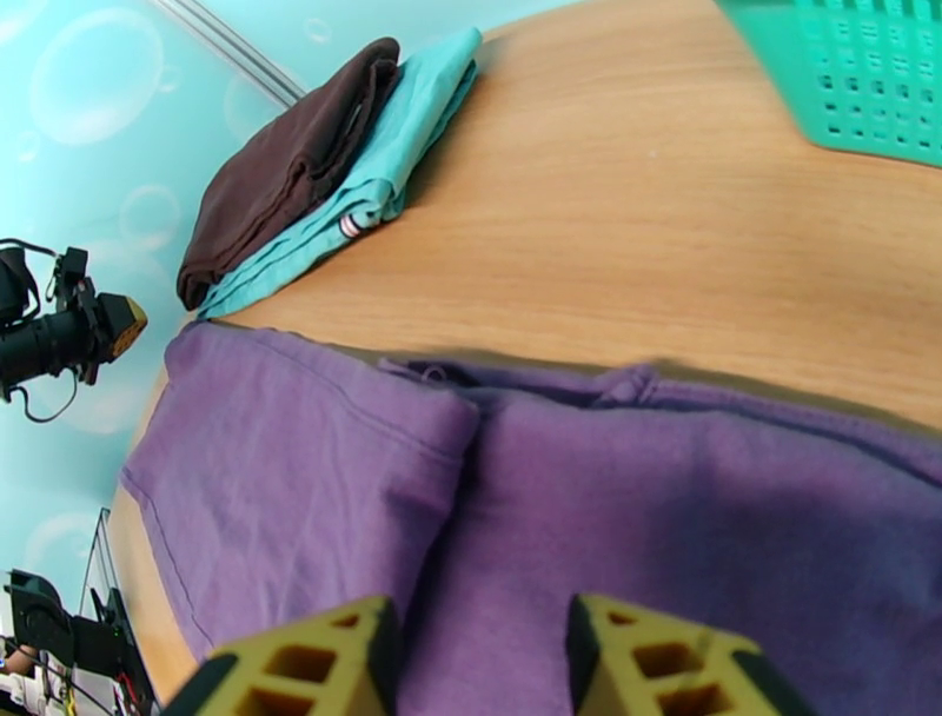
### Can you confirm the fabric @ (439, 73) lies to the right of the end effector? Yes or no?
No.

### Is the gripper going to be short of the fabric @ (439, 73) even after moving 800mm in the direction it points? Yes or no?
No.

### In the wrist camera, up or down from the end effector centerline, how far is the fabric @ (439, 73) (mm)?
135mm up.

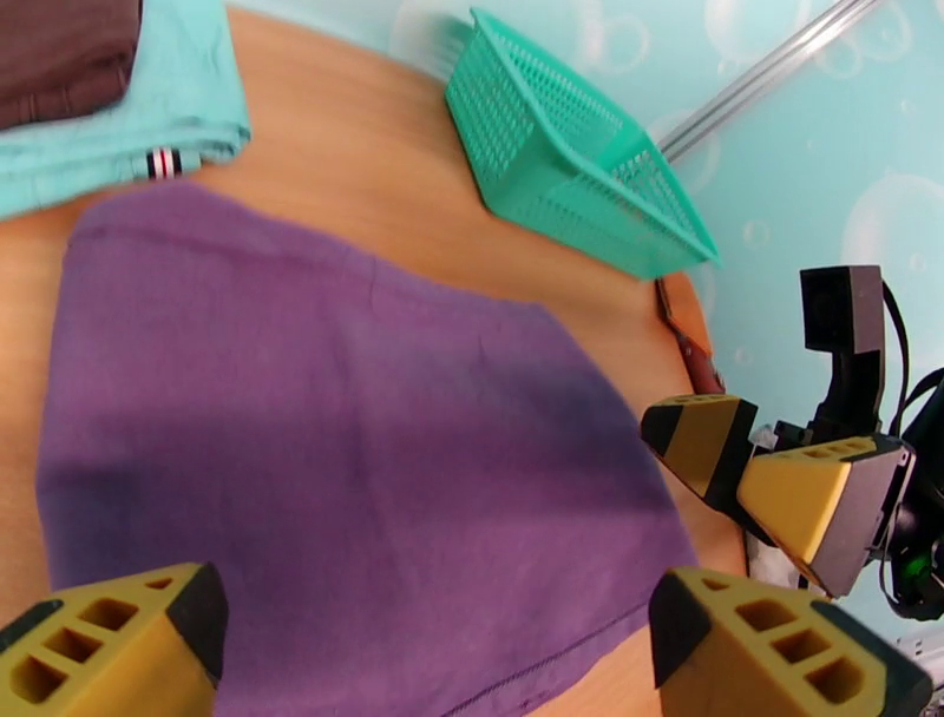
### Can you confirm the brown cloth @ (96, 46) lies to the right of the end effector? Yes or no?
No.

### Is the gripper going to be short of the purple cloth @ (427, 501) even after moving 200mm in the direction it points? Yes or no?
No.

### In the wrist camera, up or down from the end effector centerline, how far is the brown cloth @ (96, 46) (mm)?
155mm up.

